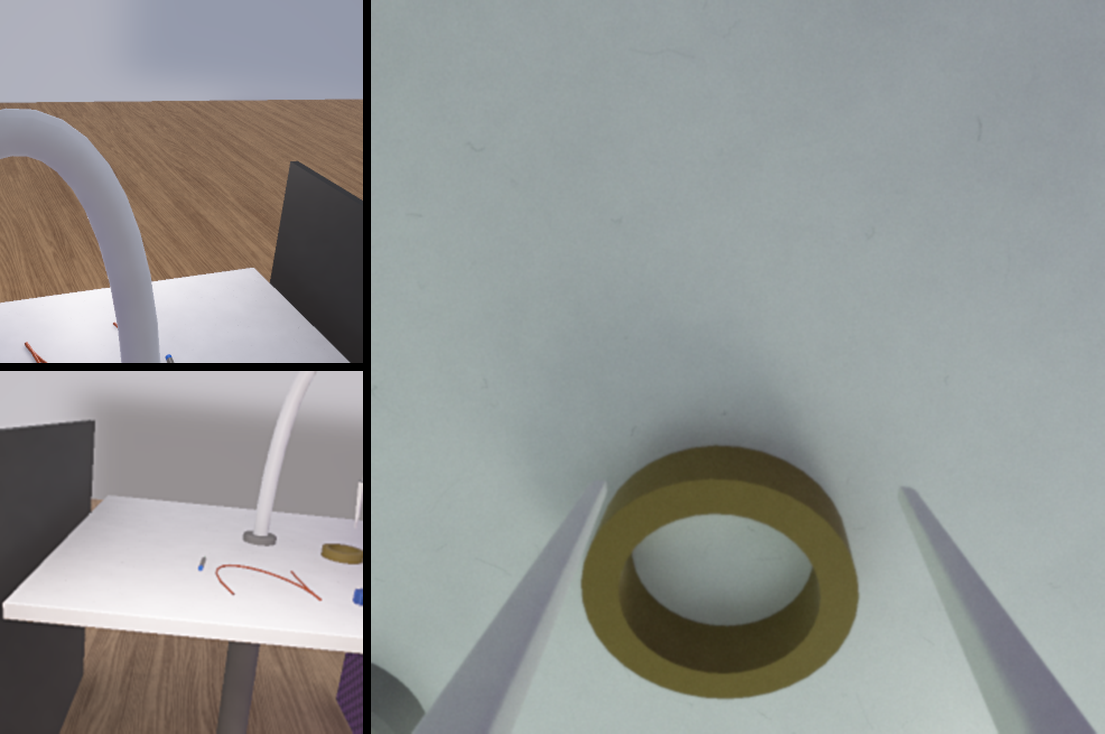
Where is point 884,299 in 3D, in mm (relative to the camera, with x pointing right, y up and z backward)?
(50, 23, -182)

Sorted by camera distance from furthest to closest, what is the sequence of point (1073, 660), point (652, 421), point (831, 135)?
1. point (1073, 660)
2. point (652, 421)
3. point (831, 135)

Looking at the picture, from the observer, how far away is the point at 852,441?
20.2 cm

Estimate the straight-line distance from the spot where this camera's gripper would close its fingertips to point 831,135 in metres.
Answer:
0.111

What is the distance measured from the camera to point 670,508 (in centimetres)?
18.6

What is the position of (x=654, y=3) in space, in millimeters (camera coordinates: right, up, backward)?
(-24, 106, -154)

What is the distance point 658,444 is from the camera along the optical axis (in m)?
0.204

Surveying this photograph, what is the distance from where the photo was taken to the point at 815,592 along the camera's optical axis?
0.211 meters

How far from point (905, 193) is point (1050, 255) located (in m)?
0.054

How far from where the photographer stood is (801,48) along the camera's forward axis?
6.18 inches

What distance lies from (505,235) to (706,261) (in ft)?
0.223

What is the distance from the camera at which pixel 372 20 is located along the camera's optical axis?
0.157 meters

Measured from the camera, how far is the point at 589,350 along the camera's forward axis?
0.192 meters

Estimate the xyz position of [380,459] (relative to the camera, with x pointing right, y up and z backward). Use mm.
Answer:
(-142, -37, -210)

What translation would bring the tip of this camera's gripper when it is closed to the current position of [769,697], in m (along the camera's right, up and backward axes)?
(0.012, -0.125, -0.117)

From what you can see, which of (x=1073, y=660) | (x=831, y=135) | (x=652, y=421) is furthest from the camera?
(x=1073, y=660)

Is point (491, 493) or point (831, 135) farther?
point (491, 493)

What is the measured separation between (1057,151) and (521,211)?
0.172 m

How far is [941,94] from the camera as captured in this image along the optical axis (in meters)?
0.160

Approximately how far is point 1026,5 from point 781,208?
0.290 ft

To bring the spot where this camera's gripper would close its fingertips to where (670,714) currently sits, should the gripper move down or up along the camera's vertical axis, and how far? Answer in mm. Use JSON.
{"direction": "down", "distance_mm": 137}

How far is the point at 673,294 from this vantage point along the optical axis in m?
0.184

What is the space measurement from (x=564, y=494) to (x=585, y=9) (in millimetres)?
169

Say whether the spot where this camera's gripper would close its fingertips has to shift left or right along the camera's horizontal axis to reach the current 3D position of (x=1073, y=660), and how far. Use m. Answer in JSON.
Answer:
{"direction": "right", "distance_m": 0.146}

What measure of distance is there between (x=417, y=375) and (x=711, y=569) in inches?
5.46

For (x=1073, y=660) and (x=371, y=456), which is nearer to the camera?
(x=371, y=456)
